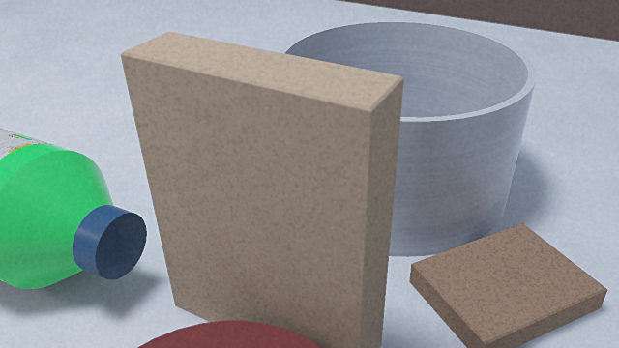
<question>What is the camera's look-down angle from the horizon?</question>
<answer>about 34°</answer>
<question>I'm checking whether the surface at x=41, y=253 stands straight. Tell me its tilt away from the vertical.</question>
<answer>about 5°</answer>
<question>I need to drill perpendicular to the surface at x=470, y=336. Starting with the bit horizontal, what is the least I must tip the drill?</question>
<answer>about 1°</answer>
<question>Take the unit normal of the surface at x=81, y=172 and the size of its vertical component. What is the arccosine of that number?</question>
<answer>about 48°</answer>
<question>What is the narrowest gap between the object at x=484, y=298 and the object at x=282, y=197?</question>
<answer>about 0.03m</answer>
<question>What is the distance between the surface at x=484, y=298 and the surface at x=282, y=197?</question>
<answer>about 0.11m</answer>
